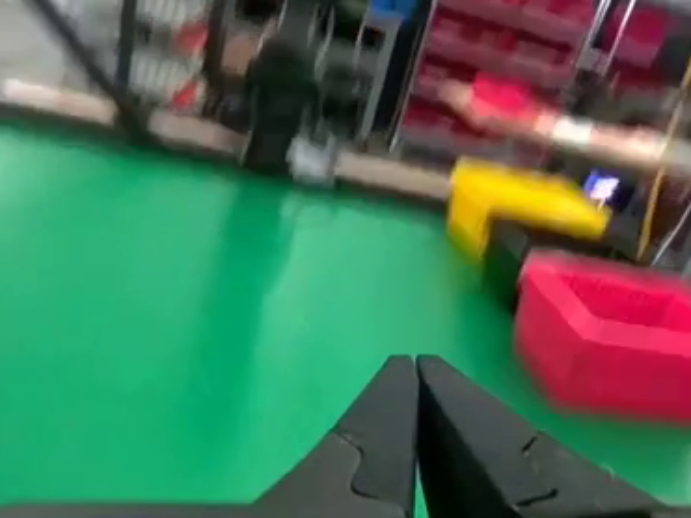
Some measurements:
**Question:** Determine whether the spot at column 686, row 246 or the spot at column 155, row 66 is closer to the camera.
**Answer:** the spot at column 155, row 66

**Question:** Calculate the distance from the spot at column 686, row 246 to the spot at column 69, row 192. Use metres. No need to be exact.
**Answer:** about 3.2 meters

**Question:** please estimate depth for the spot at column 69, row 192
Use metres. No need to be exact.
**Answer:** about 0.5 meters

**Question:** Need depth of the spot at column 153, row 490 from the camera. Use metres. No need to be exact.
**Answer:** about 0.3 meters

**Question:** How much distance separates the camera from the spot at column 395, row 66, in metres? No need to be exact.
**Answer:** about 3.8 meters

